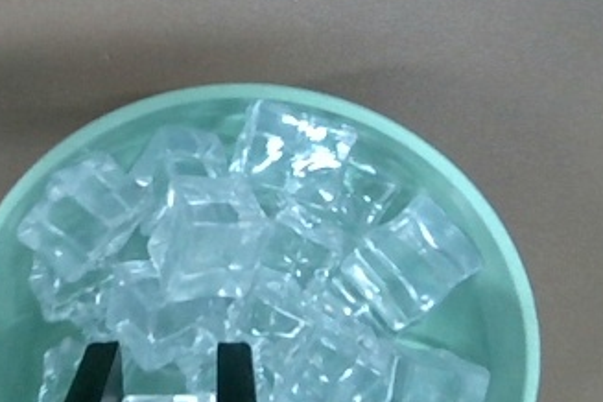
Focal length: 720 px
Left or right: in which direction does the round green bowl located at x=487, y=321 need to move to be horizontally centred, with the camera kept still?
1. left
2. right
1. left
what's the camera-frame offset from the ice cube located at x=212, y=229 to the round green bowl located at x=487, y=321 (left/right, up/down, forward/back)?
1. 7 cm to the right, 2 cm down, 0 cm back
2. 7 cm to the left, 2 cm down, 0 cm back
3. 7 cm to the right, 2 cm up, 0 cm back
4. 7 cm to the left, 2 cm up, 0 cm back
1. 7 cm to the right, 2 cm down, 0 cm back
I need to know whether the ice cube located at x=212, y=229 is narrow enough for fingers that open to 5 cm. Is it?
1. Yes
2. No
1. Yes
